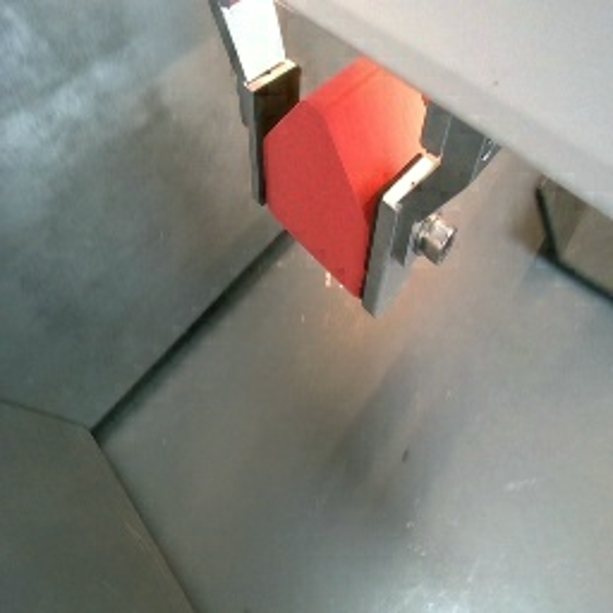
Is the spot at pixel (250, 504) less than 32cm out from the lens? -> Yep
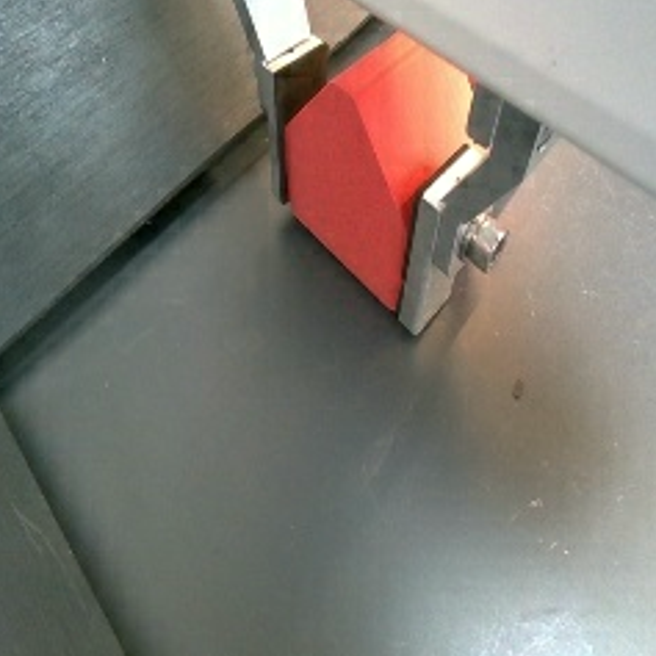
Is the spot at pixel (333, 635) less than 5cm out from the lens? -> Nope
